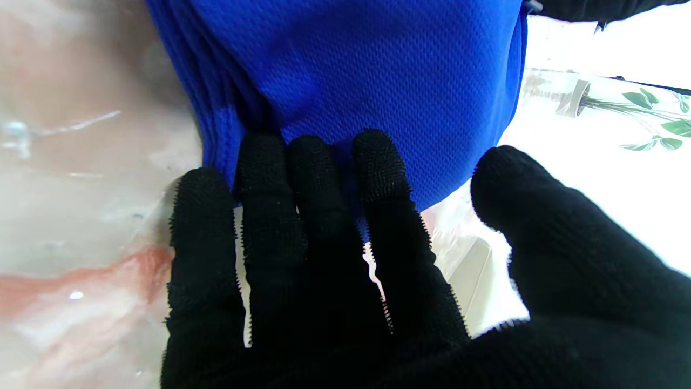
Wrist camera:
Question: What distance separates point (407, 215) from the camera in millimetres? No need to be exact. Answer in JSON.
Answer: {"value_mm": 101}

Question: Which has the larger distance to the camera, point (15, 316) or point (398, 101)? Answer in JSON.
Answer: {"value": "point (398, 101)"}

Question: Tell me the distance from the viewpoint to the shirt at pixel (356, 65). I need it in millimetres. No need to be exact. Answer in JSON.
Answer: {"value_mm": 117}

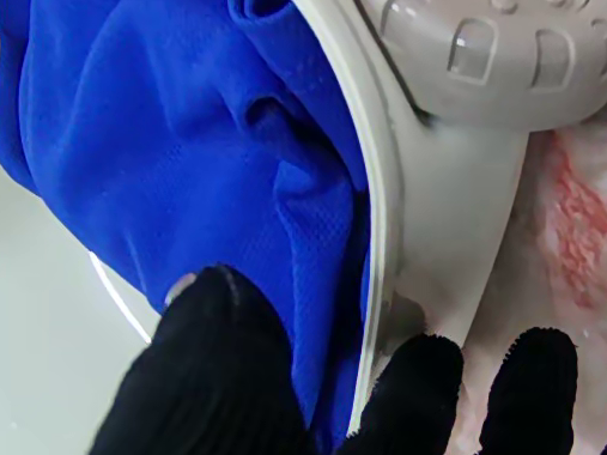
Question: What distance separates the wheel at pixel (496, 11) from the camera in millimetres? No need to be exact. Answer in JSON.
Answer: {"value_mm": 118}

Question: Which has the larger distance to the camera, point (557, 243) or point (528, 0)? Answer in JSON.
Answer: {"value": "point (557, 243)"}

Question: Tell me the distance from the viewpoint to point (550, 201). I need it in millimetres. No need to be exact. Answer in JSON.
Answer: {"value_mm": 180}

